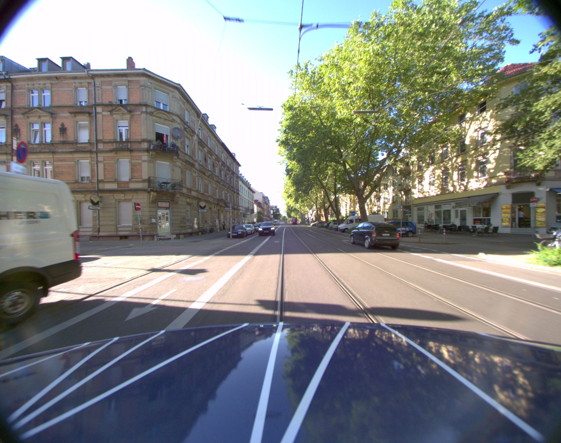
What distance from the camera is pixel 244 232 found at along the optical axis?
21870mm

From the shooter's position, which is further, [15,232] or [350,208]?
[350,208]

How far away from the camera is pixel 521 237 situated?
53.7 ft

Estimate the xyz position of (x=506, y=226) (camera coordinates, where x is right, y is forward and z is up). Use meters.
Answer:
(21.83, 19.11, -0.28)

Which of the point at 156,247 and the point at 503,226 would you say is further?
the point at 503,226

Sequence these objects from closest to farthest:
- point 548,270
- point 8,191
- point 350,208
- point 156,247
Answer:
point 8,191
point 548,270
point 156,247
point 350,208

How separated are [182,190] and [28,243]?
1844cm

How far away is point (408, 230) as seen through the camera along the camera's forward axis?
19316 millimetres

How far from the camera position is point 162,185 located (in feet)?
62.1

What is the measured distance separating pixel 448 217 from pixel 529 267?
23.0 meters

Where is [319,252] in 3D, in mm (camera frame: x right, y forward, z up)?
(1986, 10349, -1499)

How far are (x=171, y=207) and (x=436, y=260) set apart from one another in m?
20.8

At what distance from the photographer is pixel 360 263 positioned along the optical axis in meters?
7.75

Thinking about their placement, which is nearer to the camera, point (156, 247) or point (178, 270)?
point (178, 270)

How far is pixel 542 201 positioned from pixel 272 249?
976 inches

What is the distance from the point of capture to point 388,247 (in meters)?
9.49

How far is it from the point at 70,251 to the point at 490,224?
2946 cm

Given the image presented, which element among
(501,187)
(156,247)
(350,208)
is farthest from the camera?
(350,208)

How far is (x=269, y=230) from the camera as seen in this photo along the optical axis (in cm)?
2353

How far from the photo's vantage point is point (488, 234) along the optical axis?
18923 mm

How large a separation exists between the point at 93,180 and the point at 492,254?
2944 centimetres

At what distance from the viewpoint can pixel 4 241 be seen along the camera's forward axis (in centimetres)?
309

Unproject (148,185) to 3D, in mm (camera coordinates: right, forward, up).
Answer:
(-12089, 17833, 3499)
